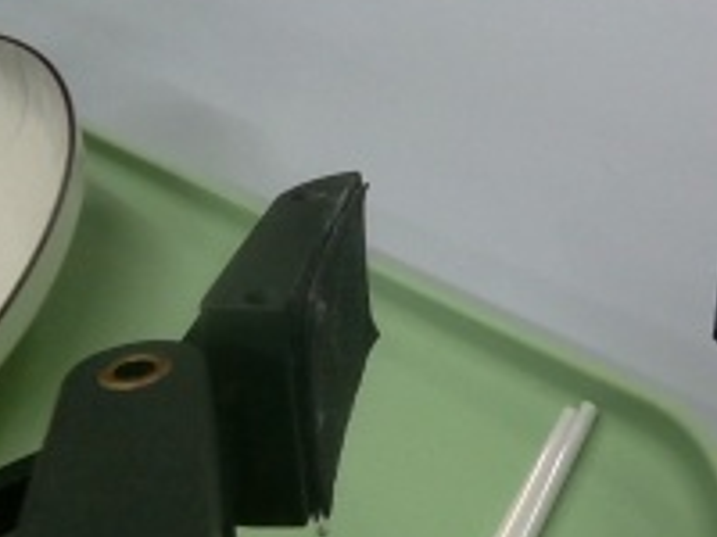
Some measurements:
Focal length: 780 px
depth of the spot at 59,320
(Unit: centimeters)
28.5
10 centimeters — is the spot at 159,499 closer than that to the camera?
Yes
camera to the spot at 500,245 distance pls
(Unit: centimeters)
22.1
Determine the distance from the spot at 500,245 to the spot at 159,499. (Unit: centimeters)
17.1
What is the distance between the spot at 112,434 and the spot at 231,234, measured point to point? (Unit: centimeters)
20.6
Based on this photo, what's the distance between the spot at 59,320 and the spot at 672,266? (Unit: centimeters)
20.3
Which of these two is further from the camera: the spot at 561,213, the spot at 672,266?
spot at 561,213
